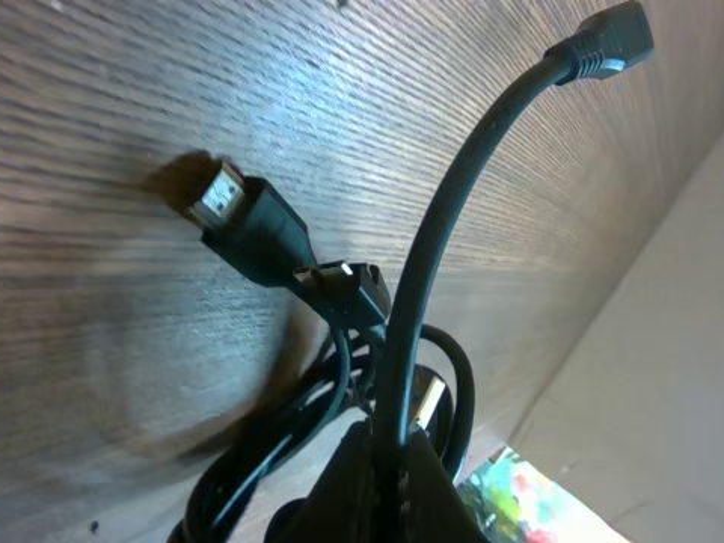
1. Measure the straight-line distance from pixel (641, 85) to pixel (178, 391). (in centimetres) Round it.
Somewhere around 33 centimetres.
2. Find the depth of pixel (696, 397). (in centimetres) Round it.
Its depth is about 75 centimetres.
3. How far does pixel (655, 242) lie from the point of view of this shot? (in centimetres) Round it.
Depth: 79 centimetres.
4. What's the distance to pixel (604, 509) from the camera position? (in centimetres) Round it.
Roughly 84 centimetres from the viewpoint.
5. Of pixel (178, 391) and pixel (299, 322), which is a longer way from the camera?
I think pixel (299, 322).
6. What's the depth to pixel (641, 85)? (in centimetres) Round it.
I'd say 31 centimetres.
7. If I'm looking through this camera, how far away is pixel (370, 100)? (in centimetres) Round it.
Maybe 14 centimetres.
